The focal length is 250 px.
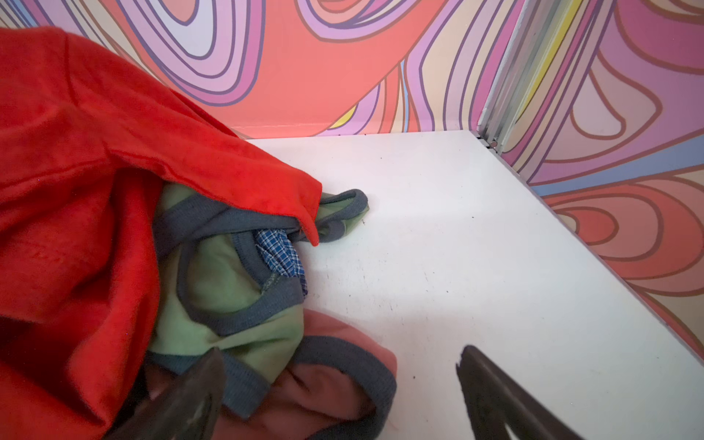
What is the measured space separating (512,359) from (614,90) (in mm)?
295

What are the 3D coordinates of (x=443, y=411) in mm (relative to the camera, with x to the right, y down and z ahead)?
(62, 107, 146)

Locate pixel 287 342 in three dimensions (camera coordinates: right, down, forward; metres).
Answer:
(-0.029, 0.065, 0.138)

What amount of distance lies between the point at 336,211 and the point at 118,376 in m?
0.17

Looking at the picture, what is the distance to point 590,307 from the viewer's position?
0.627 ft

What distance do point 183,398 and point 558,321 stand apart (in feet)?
0.78

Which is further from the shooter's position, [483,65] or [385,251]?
[483,65]

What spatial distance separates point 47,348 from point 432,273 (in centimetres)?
22.4

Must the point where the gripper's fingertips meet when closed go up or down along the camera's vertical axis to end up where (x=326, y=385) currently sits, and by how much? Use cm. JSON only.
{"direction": "down", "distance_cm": 3.5}

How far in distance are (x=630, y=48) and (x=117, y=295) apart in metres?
0.45

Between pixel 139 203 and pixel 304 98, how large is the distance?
321 mm

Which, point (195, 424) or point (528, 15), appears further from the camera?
point (528, 15)

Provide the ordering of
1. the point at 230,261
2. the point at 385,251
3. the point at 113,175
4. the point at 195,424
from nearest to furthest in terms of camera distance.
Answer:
the point at 195,424
the point at 113,175
the point at 230,261
the point at 385,251

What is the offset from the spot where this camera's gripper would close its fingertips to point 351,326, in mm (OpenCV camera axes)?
(9, 17, 71)

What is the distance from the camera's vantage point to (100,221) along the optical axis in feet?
0.32

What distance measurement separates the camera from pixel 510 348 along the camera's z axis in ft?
0.56

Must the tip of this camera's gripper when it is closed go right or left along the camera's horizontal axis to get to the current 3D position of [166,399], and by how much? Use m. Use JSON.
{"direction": "left", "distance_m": 0.047}

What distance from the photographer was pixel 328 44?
34.4 centimetres

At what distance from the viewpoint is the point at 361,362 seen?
13.5 cm

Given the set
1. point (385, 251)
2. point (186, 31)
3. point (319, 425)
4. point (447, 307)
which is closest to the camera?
point (319, 425)

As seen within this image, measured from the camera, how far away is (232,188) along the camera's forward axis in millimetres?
143

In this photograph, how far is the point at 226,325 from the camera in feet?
0.44

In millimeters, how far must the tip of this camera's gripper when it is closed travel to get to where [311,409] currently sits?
67

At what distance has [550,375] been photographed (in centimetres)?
15.9

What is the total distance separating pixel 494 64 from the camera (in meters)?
0.38

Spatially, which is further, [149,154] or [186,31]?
[186,31]

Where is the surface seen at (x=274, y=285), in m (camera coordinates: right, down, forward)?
(-0.042, 0.041, 0.160)
